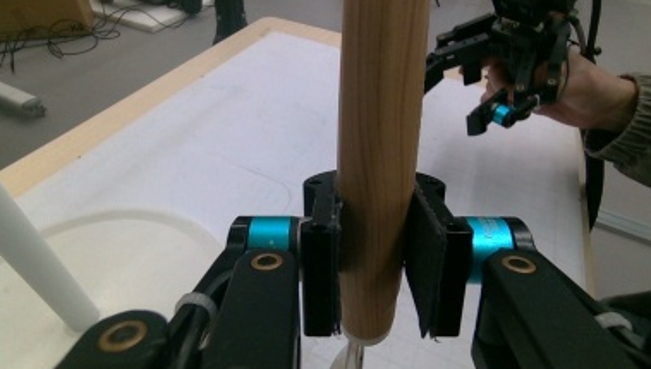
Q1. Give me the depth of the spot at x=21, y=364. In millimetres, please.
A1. 241 millimetres

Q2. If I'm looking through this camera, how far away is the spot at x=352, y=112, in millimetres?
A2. 82 millimetres

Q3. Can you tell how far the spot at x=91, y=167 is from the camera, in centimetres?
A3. 38.7 centimetres

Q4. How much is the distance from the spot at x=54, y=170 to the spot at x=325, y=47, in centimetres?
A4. 42.4 centimetres

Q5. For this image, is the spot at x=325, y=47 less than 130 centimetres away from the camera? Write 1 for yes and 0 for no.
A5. 1

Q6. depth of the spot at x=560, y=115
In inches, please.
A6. 14.5 inches

